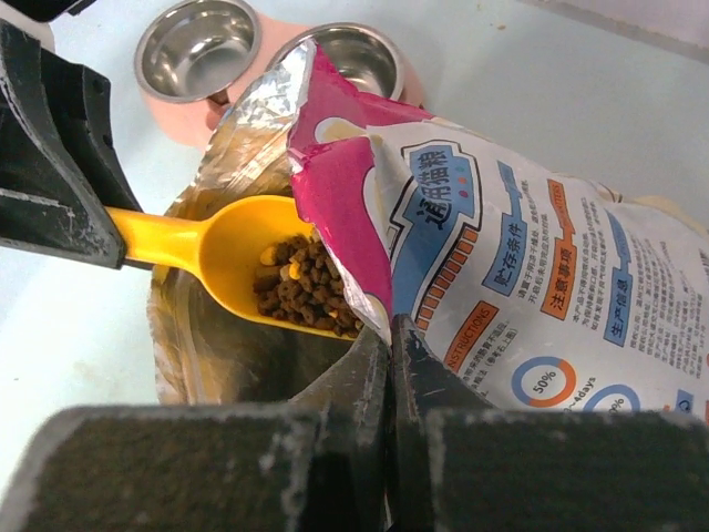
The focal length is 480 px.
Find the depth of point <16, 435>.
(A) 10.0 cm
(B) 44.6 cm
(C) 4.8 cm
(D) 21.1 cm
B
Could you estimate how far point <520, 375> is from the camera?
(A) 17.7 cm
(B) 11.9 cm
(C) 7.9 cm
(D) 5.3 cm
A
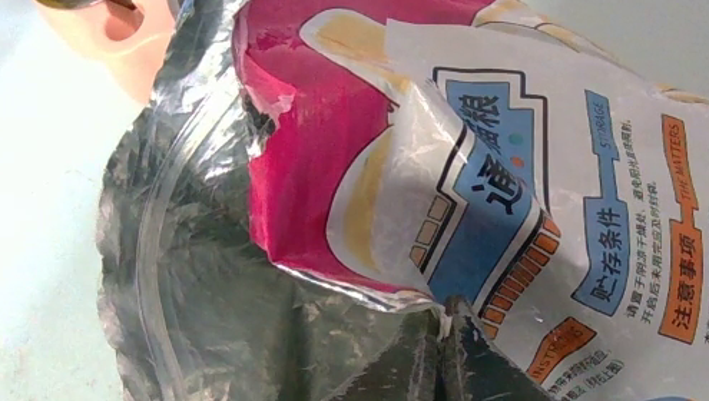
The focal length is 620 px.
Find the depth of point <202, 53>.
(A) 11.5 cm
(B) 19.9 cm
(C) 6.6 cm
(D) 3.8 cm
B
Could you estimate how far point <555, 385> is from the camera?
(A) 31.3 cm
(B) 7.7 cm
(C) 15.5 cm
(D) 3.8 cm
C
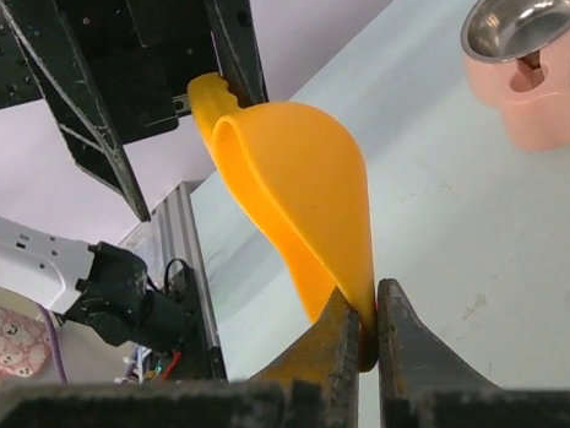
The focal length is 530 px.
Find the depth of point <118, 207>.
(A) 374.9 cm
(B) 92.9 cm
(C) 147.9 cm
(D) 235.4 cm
B
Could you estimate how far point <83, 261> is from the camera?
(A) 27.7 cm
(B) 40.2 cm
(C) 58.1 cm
C
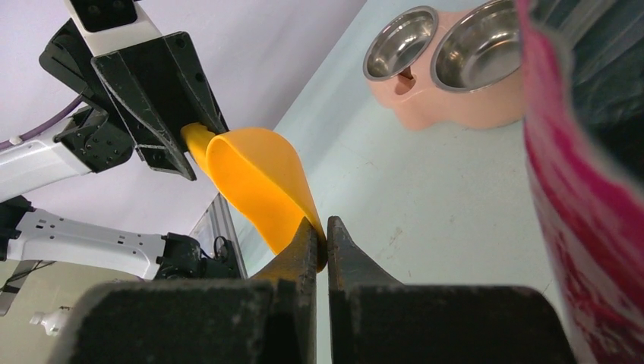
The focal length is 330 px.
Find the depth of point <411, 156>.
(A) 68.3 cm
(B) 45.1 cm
B
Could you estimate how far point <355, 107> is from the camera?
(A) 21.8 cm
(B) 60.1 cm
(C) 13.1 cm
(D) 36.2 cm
B
